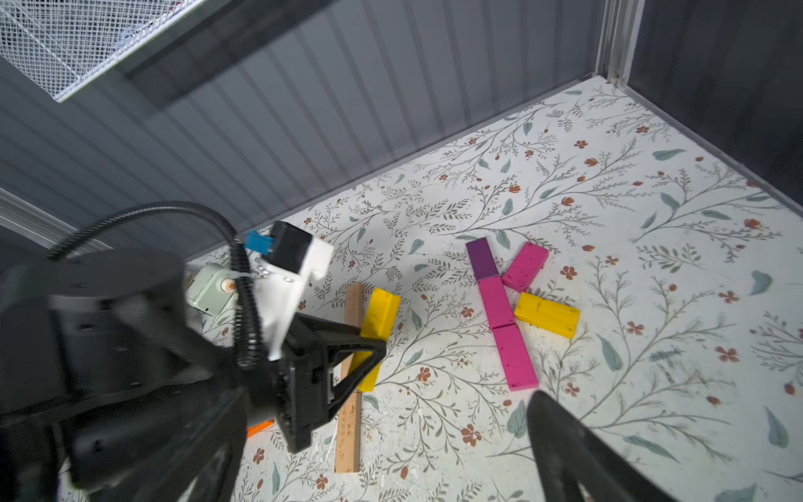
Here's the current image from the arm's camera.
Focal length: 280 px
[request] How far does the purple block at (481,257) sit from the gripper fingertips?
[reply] 322 millimeters
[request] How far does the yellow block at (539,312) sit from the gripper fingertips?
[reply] 283 millimeters
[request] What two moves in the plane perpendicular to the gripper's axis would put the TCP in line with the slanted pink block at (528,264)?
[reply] 174 millimeters to the right; 90 millimeters down
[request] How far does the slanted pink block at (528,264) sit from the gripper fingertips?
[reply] 316 millimeters
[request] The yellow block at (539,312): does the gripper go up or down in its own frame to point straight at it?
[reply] down
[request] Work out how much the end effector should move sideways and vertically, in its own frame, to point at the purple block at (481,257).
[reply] 124 millimeters to the right; 98 millimeters down
